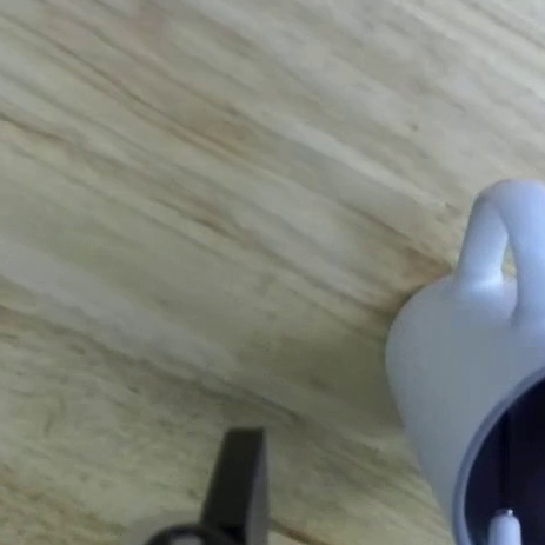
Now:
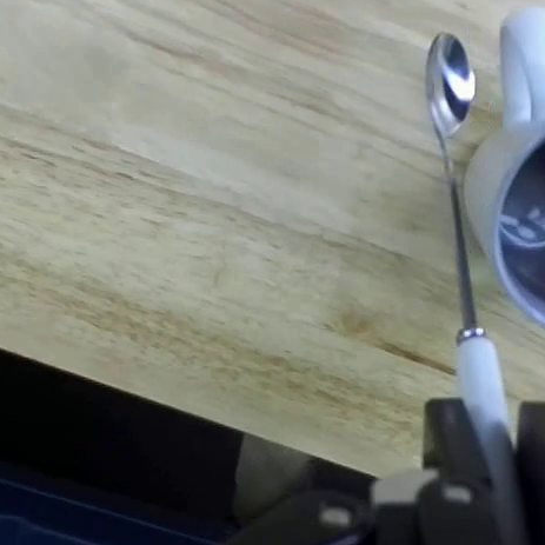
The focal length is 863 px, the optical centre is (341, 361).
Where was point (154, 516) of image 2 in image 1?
out of view
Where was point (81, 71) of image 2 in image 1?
out of view
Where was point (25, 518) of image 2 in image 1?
out of view
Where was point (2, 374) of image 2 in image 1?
out of view
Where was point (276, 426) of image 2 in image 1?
out of view
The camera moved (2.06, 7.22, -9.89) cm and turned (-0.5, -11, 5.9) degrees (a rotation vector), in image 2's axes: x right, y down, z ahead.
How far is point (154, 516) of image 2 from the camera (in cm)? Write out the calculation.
Match in image 1: out of view, so can't triangulate
Estimated depth ≈ 77.8 cm
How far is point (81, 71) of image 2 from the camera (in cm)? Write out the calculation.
Match in image 1: out of view, so can't triangulate
Estimated depth ≈ 41.4 cm
